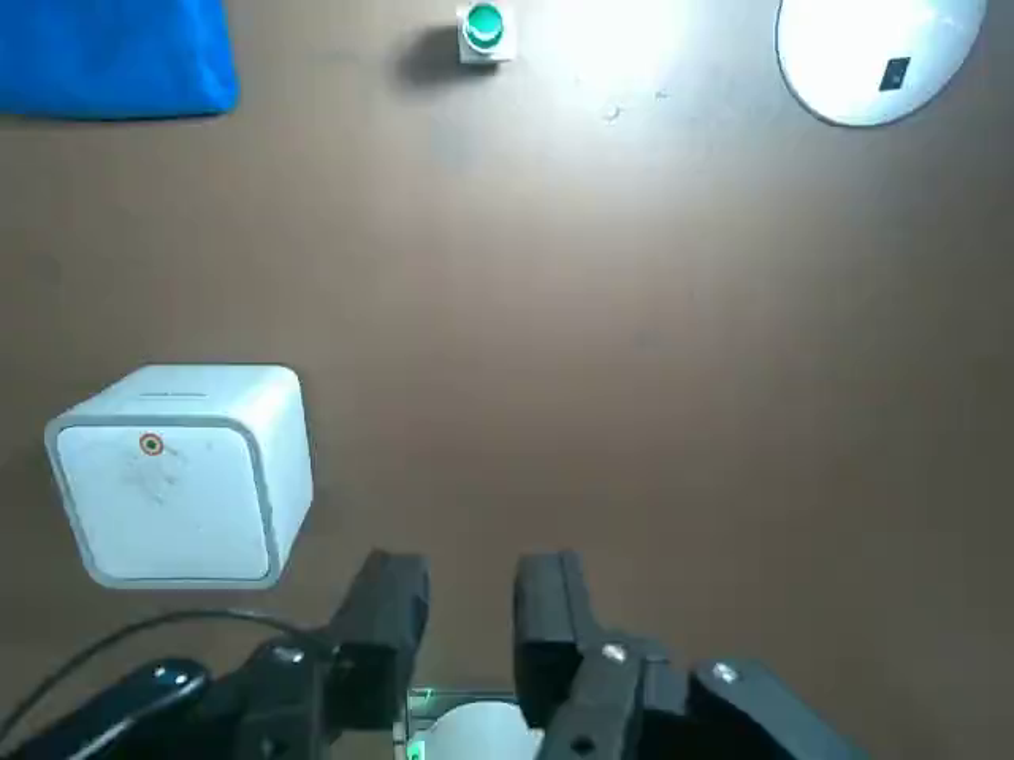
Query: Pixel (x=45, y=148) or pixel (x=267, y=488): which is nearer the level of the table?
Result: It's pixel (x=45, y=148).
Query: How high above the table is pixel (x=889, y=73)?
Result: Its height is 2.8 cm.
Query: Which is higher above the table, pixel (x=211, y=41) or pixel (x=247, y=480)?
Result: It's pixel (x=247, y=480).
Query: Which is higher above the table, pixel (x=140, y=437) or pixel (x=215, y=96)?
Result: Pixel (x=140, y=437) is higher.
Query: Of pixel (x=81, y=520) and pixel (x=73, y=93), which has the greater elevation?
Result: It's pixel (x=81, y=520).
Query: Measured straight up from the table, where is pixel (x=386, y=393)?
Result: Its height is 0.0 cm.
